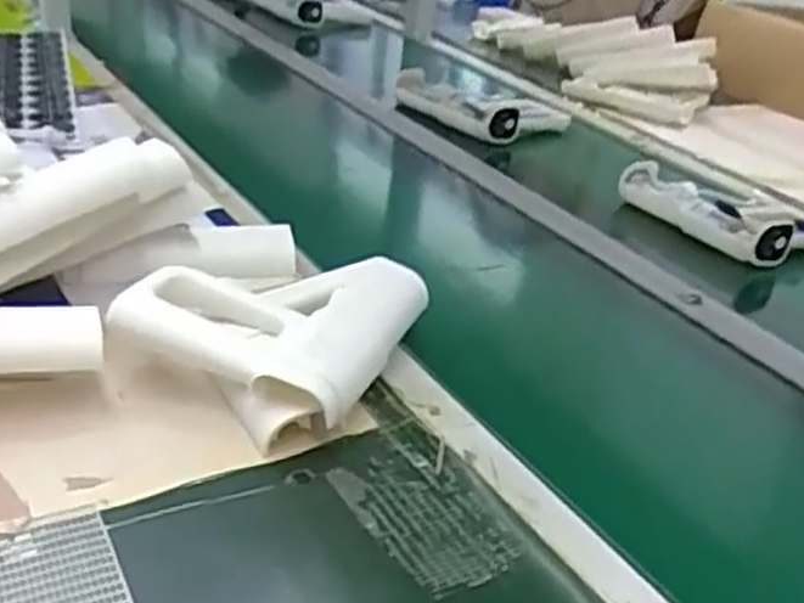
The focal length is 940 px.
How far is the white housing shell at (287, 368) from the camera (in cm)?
73.4
